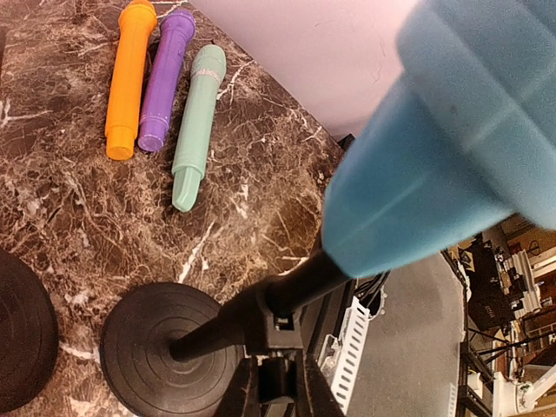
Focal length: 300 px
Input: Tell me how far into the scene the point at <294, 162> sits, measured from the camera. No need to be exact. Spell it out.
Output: Four hundred sixteen millimetres
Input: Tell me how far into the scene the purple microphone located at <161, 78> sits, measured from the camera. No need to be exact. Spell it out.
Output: Two hundred eighty-one millimetres
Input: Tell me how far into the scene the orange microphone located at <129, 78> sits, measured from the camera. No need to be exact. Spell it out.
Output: Two hundred fifty-one millimetres
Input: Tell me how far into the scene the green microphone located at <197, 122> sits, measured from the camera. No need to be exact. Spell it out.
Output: Two hundred eighty-seven millimetres
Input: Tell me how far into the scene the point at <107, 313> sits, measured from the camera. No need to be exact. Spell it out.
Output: One hundred eighty-nine millimetres
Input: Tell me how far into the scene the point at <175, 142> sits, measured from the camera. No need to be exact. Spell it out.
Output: Two hundred ninety-five millimetres
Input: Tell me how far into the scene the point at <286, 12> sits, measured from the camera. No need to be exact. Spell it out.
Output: Four hundred sixty-seven millimetres
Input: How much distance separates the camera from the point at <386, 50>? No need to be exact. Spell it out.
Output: Four hundred fifty-six millimetres
